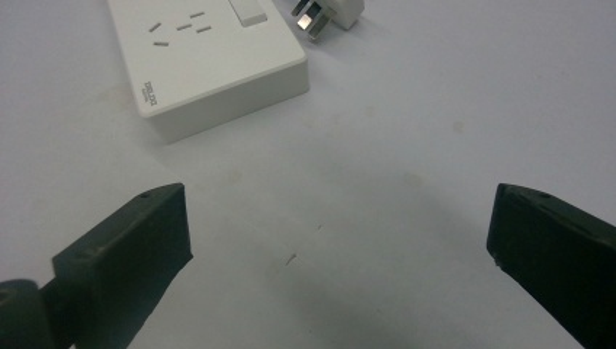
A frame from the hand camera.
| excess range of pixel (362,128) relative to pixel (567,239) (mm) | 100 |
| distance camera to pixel (53,38) (mm) | 199 |
| measured depth of pixel (497,300) (mm) | 132 |
| depth at pixel (488,256) (mm) | 139 |
| measured distance pixel (567,239) to pixel (42,169) (mm) | 212 |
| depth of pixel (42,169) (mm) | 159 |
| pixel (352,35) distance from viewpoint (mm) | 198 |
